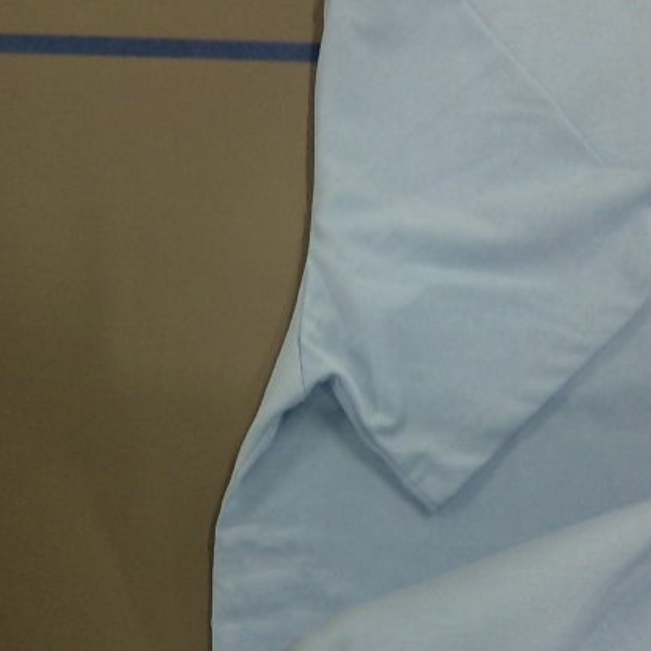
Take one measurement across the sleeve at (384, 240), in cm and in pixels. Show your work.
True size: about 16.7 cm
Opposite edges: (298, 327), (539, 87)
Size in the image = sqrt((539 - 298)^2 + (327 - 87)^2) = 340 px
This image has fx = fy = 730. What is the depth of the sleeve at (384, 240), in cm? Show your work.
Distance from the camera = focal length * true size / size in the image = 730 * 16.7 / 340 = 35.9 cm
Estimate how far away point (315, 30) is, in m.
0.36
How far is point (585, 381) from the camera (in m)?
0.34
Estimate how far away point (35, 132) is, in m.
0.36
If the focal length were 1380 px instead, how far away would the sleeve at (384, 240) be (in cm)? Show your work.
Distance from the camera = focal length * true size / size in the image = 1380 * 16.7 / 340 = 67.8 cm
